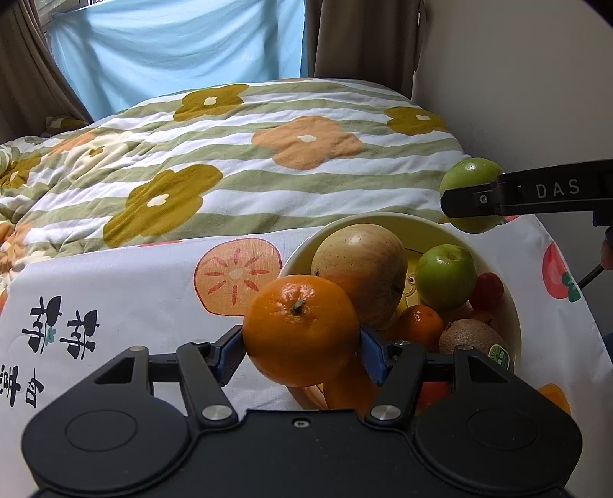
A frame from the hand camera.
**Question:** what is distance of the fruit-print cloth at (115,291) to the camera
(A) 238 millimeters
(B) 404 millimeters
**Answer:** (A)

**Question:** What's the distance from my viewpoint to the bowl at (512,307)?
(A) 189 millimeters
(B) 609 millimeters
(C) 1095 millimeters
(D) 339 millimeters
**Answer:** (A)

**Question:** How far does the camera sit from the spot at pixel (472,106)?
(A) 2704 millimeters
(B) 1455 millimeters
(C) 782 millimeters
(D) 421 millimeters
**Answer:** (C)

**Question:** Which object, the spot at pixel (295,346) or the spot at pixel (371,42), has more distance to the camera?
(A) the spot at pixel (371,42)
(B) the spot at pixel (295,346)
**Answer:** (A)

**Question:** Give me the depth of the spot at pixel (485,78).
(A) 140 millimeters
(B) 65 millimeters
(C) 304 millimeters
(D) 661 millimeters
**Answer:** (D)

